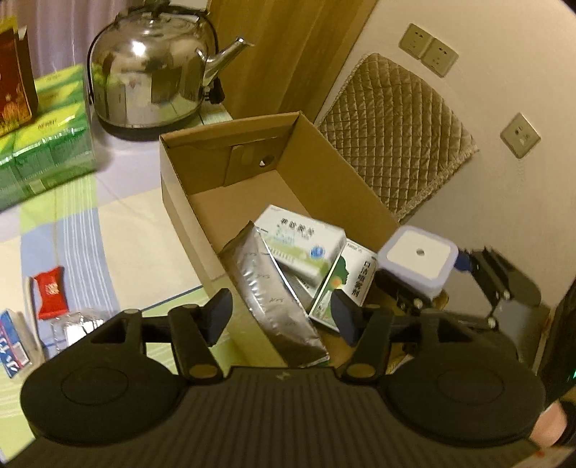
Of the point at (318, 265) and the point at (282, 37), the more remote from the camera is the point at (282, 37).
The 3D distance between the point at (369, 191) and the point at (269, 346) comes to 0.230 metres.
Depth comparison of the point at (369, 191) and the point at (269, 346): the farther is the point at (369, 191).
